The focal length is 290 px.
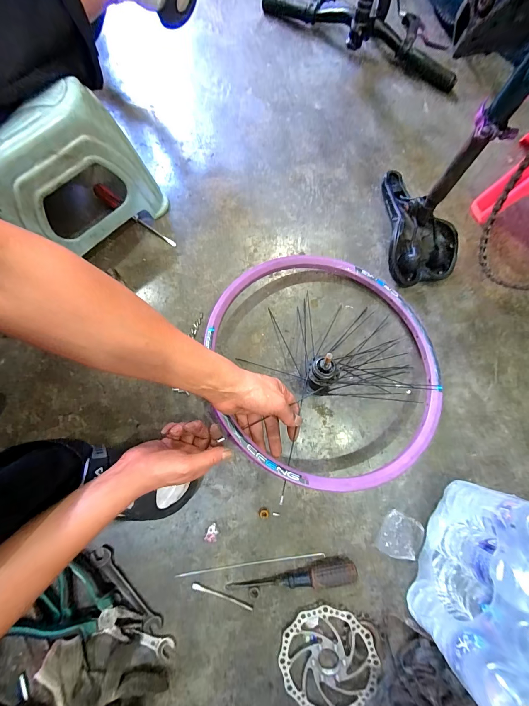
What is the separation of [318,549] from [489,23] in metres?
0.662

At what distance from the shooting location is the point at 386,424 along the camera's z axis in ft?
1.782

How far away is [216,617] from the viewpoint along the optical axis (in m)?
0.472

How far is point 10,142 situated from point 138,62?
1.916ft

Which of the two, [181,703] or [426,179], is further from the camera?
[426,179]

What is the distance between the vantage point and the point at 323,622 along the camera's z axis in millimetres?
466

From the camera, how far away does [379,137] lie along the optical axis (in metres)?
0.673

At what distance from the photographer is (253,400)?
14.27 inches

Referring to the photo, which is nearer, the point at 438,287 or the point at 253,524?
the point at 253,524

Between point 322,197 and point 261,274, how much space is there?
0.263 meters

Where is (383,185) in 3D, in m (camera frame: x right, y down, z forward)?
(0.254, -0.356, 0.611)

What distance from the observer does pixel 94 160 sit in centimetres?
45.5

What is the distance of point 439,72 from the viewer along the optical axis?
69.6 centimetres

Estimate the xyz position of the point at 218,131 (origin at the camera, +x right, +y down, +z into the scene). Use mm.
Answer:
(-107, -515, 668)

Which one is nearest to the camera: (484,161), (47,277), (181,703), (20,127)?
(47,277)

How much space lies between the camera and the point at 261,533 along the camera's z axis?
50.2 cm

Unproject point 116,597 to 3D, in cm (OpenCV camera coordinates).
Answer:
(-23.7, 39.3, 46.1)

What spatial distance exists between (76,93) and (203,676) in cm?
89.9

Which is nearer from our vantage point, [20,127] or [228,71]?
[20,127]

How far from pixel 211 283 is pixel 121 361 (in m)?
0.342

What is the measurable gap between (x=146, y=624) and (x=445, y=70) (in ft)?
4.252

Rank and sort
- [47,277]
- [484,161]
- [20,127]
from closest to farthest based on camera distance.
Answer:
[47,277] → [20,127] → [484,161]

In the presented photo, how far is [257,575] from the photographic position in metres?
0.483
